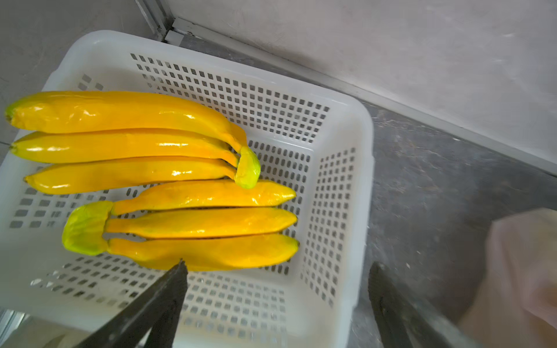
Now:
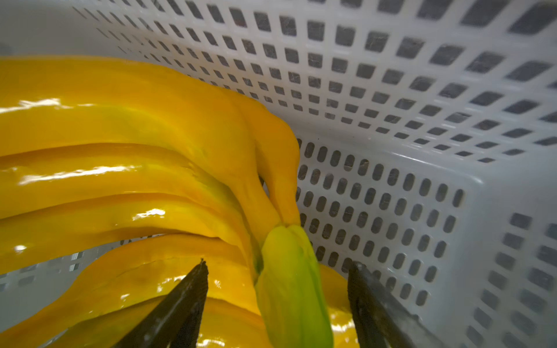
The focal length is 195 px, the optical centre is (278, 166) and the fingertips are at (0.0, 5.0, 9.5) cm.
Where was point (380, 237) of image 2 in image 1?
[282, 177]
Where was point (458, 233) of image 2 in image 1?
[309, 171]
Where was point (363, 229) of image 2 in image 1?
[275, 175]
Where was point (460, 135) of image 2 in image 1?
[305, 132]
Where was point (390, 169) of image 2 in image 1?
[283, 149]
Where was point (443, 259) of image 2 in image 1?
[305, 182]
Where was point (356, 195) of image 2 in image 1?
[271, 161]
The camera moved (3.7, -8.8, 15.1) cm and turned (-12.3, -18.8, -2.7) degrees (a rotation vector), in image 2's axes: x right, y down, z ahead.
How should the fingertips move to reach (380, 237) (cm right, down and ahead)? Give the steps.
In image 1: (282, 177)
Lens distortion: small
With the camera's turn undone = (282, 177) rotated by (12.3, 18.8, 2.7) degrees = (350, 136)
Shift in y = 136 - 237 = -101 px
Pixels from centre = 136 - 166 = -30 px
Depth = (focal length * move down - pixels from centre * move ahead) / shift = (195 * (-8.8) - (-30) * 15.1) / (-101) = (-1716 - (-453)) / (-101) = -1263 / (-101) = 12.5 cm
Right of the camera ~ 6.5 cm
Down from the camera ~ 4.3 cm
Offset = (right, down, depth) - fingertips = (6.5, 4.3, 12.5) - (0.0, 5.0, 9.5) = (6.5, -0.7, 3.0) cm
Would closing now pinch that exact spot? no
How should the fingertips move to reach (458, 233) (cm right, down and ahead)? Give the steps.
In image 1: (309, 171)
Lens distortion: small
With the camera's turn undone = (309, 171) rotated by (12.3, 18.8, 2.7) degrees = (383, 130)
Shift in y = 130 - 233 = -103 px
Pixels from centre = 130 - 166 = -36 px
Depth = (focal length * move down - pixels from centre * move ahead) / shift = (195 * (-8.8) - (-36) * 15.1) / (-103) = (-1716 - (-543.6)) / (-103) = -1172.4 / (-103) = 11.4 cm
Right of the camera ~ 10.6 cm
Down from the camera ~ 3.8 cm
Offset = (right, down, depth) - fingertips = (10.6, 3.8, 11.4) - (0.0, 5.0, 9.5) = (10.6, -1.2, 1.9) cm
Would closing now pinch that exact spot? no
